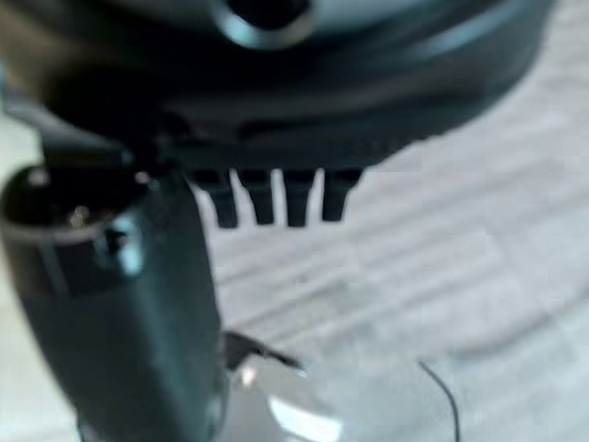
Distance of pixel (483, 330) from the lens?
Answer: The depth of pixel (483, 330) is 0.570 meters.
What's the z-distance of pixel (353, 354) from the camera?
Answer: By my estimate, pixel (353, 354) is 0.573 meters from the camera.
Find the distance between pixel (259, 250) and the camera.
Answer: Seen from the camera, pixel (259, 250) lies at a depth of 0.678 meters.
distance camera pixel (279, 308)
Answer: Looking through the camera, pixel (279, 308) is about 0.620 meters away.
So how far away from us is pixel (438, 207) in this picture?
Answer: From the lens, pixel (438, 207) is about 0.685 meters away.
